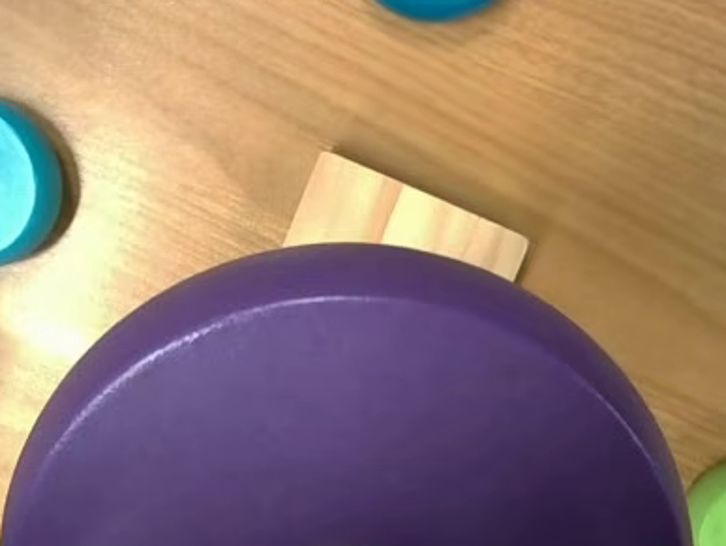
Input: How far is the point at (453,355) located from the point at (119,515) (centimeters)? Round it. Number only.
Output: 4
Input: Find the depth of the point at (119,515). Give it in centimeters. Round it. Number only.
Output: 7
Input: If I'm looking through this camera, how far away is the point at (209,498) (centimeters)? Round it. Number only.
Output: 7
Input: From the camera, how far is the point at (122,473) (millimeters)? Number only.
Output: 69
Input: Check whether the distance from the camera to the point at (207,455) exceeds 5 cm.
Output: yes
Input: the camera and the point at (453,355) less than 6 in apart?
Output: yes
